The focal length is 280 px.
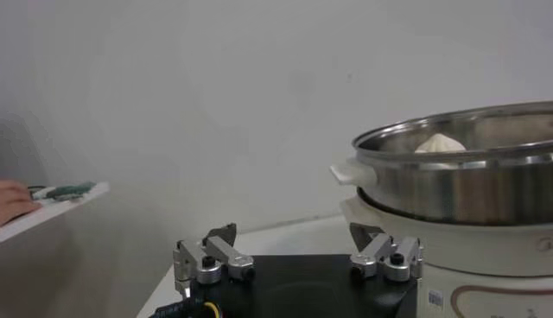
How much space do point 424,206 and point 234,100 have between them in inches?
19.29

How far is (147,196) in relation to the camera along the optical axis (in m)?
0.723

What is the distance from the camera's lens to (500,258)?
0.893 ft

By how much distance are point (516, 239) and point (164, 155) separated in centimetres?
67.2

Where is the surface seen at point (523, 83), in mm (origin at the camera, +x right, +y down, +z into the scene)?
(556, -178, 640)

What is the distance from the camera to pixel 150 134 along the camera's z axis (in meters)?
0.687

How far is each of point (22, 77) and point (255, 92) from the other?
555 millimetres

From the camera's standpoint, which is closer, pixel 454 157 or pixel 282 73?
pixel 454 157

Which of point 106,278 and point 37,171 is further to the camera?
point 106,278

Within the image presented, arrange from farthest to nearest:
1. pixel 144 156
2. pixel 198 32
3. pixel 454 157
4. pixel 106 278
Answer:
pixel 106 278, pixel 144 156, pixel 198 32, pixel 454 157

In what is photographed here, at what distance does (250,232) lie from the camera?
72.1 centimetres

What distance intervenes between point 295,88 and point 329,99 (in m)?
0.084

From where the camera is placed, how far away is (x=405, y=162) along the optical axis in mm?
290

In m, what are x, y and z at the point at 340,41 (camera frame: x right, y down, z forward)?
(0.138, -0.267, 0.631)

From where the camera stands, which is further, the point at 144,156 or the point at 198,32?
the point at 144,156

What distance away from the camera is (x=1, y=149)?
0.706 meters

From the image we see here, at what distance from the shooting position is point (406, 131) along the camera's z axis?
48.8 cm

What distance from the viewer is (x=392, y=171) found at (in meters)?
0.304

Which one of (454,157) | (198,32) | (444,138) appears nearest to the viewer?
(454,157)

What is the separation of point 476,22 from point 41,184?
1111mm

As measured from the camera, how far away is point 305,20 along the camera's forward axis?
0.623 metres

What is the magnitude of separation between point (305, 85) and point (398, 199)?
0.412 meters

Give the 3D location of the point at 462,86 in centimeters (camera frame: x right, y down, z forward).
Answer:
(42.1, -17.1, 64.5)
